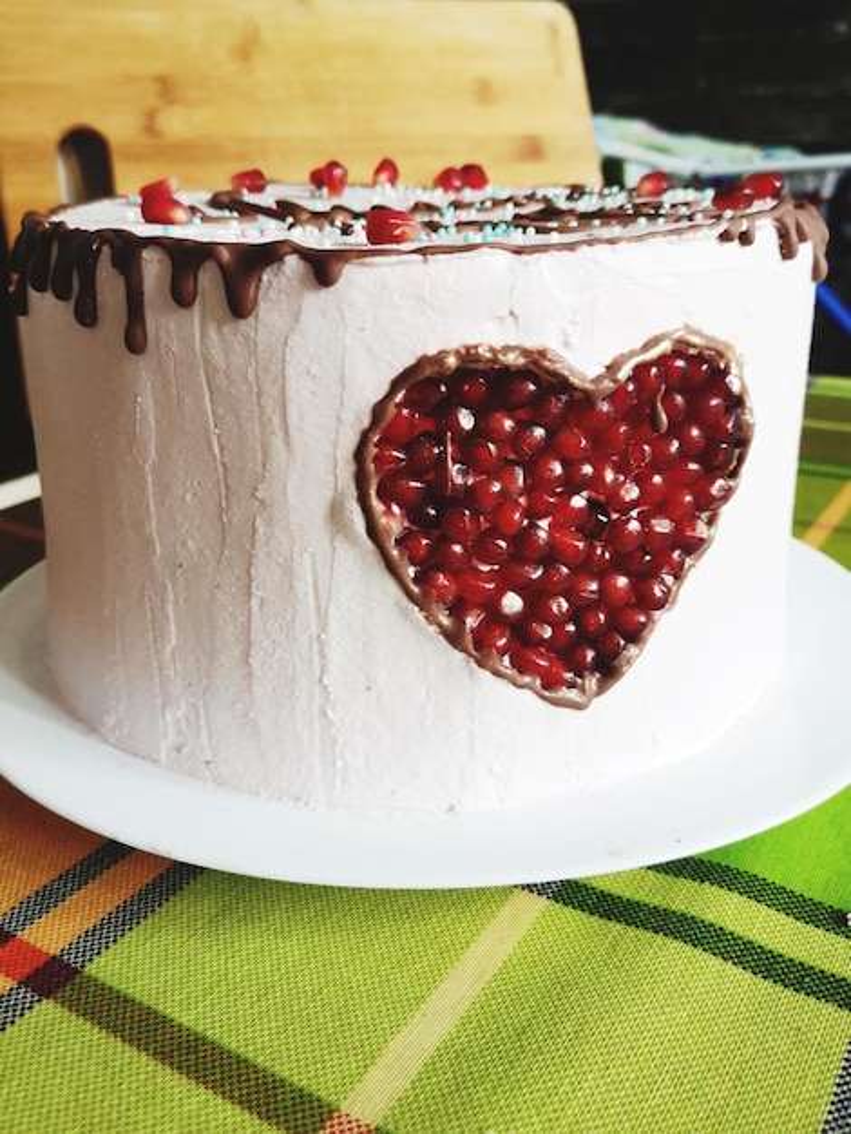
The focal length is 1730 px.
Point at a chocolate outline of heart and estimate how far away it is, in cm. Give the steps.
Position in the image: (569, 381)
Edge pixels: (420, 613), (685, 326)
Apparent span = √((685 - 420)² + (613 - 326)²) = 391 px
Physical span ≈ 8.6 cm
Distance from the camera = focal length · physical span / apparent span = 1730 · 8.6 / 391 = 38.1 cm
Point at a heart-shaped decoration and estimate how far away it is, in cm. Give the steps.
Position in the image: (553, 500)
Edge pixels: (393, 573), (748, 406)
Apparent span = √((748 - 393)² + (573 - 406)²) = 392 px
Physical span ≈ 8.8 cm
Distance from the camera = focal length · physical span / apparent span = 1730 · 8.8 / 392 = 38.8 cm
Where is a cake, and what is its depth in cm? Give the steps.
Position in the image: (415, 477)
Edge pixels: (46, 493), (795, 455)
Apparent span = √((795 - 46)² + (493 - 455)²) = 750 px
Physical span ≈ 17.2 cm
Distance from the camera = focal length · physical span / apparent span = 1730 · 17.2 / 750 = 39.7 cm
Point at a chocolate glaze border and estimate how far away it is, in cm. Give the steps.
Position in the image: (243, 263)
Edge pixels: (19, 270), (822, 227)
Apparent span = √((822 - 19)² + (270 - 227)²) = 804 px
Physical span ≈ 18.5 cm
Distance from the camera = focal length · physical span / apparent span = 1730 · 18.5 / 804 = 39.8 cm
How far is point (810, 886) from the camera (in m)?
0.382
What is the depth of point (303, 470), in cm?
38.3
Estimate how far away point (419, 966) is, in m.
0.358
